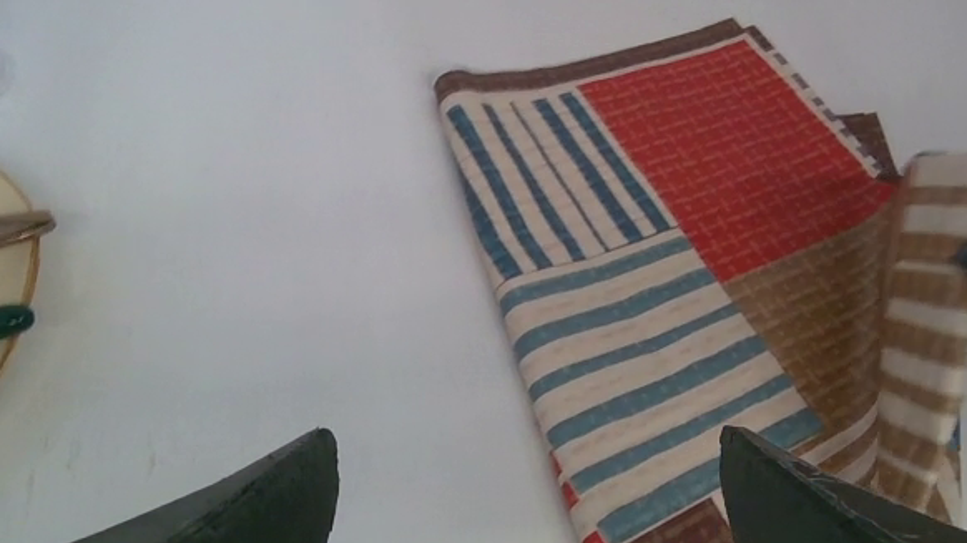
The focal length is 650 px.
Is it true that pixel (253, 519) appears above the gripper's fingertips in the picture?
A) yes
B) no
B
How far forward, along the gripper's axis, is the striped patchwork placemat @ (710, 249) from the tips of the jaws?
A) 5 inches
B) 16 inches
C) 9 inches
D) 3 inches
C
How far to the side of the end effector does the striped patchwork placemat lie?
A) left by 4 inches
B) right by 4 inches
B
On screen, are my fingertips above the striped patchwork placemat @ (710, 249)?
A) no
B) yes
A
